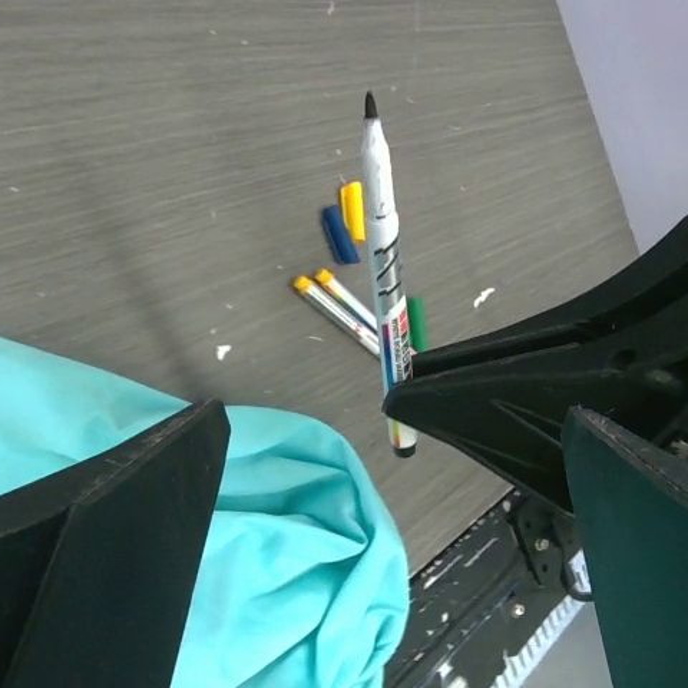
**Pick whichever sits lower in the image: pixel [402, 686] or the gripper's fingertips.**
In the image, pixel [402, 686] appears lower than the gripper's fingertips.

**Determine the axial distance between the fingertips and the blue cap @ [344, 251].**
About 0.236 m.

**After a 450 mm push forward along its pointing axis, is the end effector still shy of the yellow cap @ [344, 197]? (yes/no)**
No

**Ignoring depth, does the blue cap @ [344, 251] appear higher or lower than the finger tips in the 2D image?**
The blue cap @ [344, 251] is higher in the 2D image.

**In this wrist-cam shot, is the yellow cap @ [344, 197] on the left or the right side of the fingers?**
From what I can see, left.

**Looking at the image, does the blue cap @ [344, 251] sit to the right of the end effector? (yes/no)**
No

